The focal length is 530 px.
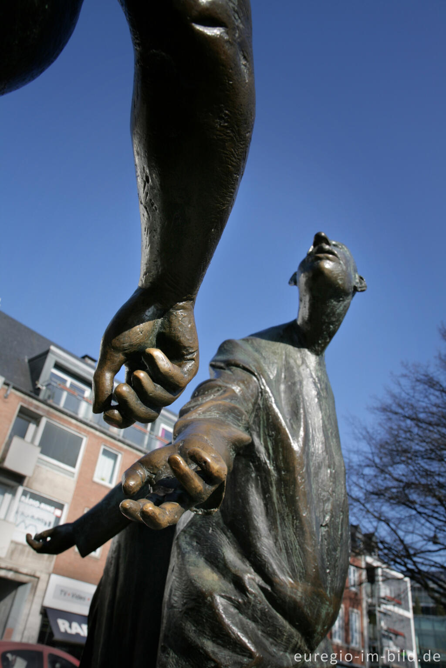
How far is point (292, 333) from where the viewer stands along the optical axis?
107 inches

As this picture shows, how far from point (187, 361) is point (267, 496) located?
813 millimetres

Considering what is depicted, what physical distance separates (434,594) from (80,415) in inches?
574

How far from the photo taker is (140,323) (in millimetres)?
1390

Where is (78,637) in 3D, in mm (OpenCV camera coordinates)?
(-4471, 9407, 16281)

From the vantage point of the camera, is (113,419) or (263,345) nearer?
(113,419)

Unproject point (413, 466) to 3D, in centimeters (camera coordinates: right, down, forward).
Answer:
(373, 260, 1027)

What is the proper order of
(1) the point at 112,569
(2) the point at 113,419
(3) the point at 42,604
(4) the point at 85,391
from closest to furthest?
(2) the point at 113,419 < (1) the point at 112,569 < (3) the point at 42,604 < (4) the point at 85,391

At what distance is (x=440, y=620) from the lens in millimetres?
14234

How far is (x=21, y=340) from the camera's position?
24.1 meters

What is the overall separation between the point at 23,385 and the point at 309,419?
21.1m

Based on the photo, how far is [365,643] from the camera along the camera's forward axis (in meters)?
33.6

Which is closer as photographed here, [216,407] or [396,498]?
[216,407]

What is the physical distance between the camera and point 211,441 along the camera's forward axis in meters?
1.41

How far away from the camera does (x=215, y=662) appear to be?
163cm

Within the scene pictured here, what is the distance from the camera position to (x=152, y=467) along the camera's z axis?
1.19m

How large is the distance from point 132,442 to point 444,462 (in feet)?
48.7

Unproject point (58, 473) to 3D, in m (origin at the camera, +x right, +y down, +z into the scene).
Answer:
(-5.98, 5.07, 19.08)

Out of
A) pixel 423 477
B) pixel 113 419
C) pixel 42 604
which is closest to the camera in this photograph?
pixel 113 419

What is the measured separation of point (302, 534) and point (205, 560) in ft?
1.22

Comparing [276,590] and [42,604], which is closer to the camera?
[276,590]

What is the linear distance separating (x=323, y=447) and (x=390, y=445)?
9.02 metres

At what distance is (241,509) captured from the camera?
193 cm
